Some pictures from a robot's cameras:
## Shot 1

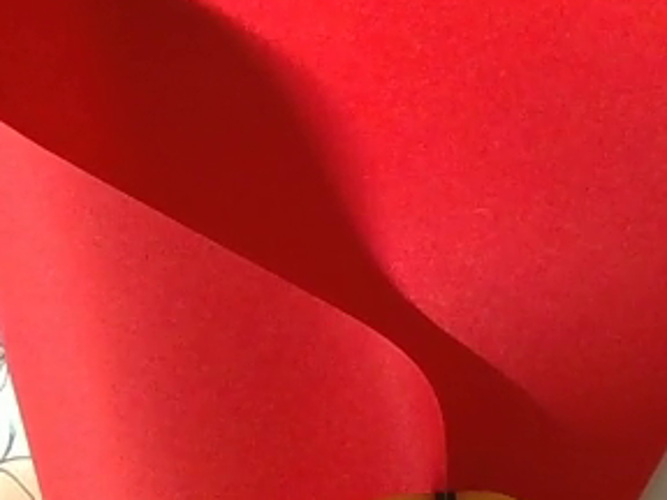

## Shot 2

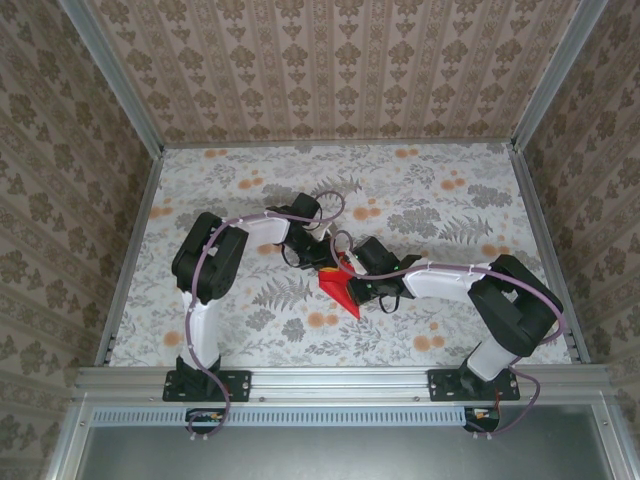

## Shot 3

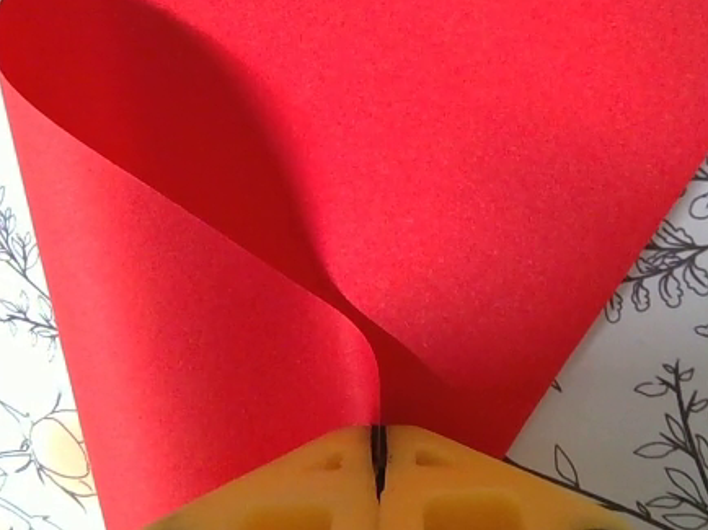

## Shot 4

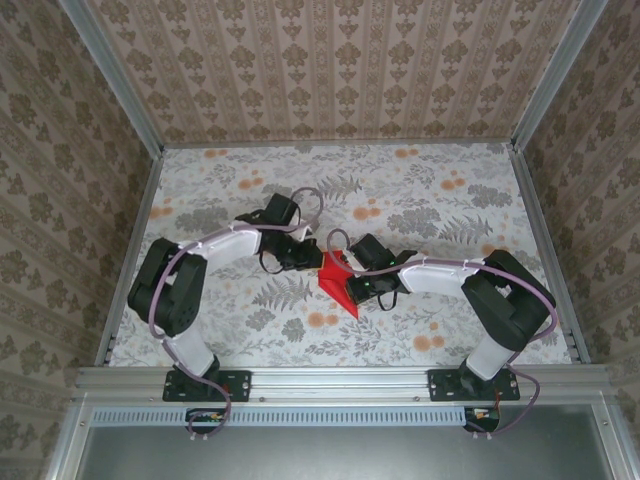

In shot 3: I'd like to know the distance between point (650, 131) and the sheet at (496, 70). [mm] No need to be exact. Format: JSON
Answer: {"value_mm": 21}
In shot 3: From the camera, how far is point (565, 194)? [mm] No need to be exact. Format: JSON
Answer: {"value_mm": 82}
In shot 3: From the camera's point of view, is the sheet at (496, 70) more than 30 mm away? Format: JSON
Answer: {"value": true}
